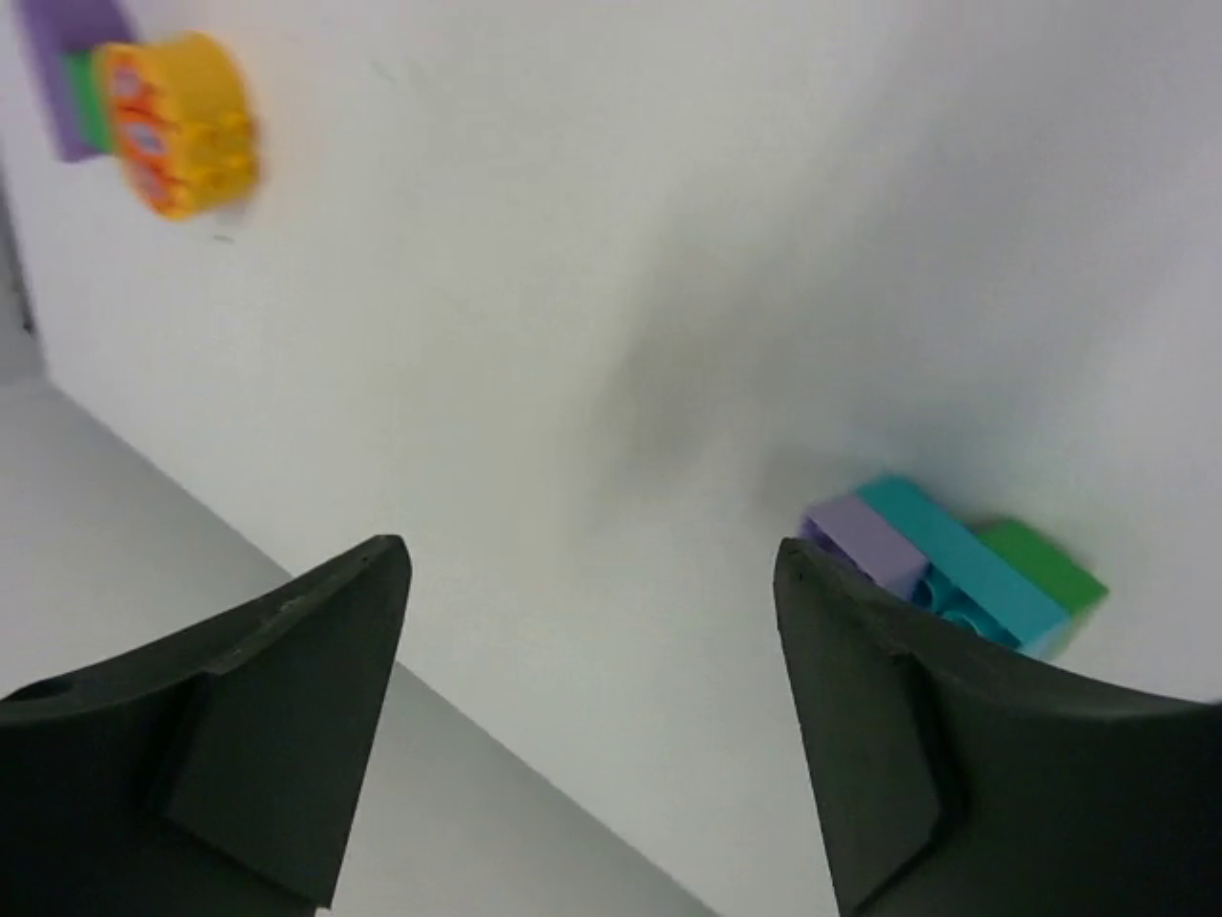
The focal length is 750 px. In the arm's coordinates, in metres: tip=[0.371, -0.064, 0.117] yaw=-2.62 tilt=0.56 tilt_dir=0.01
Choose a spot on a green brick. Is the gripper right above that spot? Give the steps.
Green brick: pixel (1016, 543)
Spot straight below the gripper: (772, 336)
Offset right in the image ≈ 0.083 m
Offset up in the image ≈ -0.043 m
Image right, in the arm's axes = (cos(yaw), sin(yaw)) = (cos(-2.62), sin(-2.62)) = (-0.867, -0.498)
Image up, in the arm's axes = (-sin(yaw), cos(yaw)) = (0.498, -0.867)
Move = offset right × image right + offset up × image up = 0.083 × (-0.867, -0.498) + (-0.043) × (0.498, -0.867) = (-0.093, -0.004) m
Goal = tip + move = (0.371, -0.064) + (-0.093, -0.004) = (0.278, -0.068) m
Length of the move = √((-0.093)² + (-0.004)²) = 0.093 m
Lined up (within 0.02 m)? 0.093 ≥ 0.02, so no
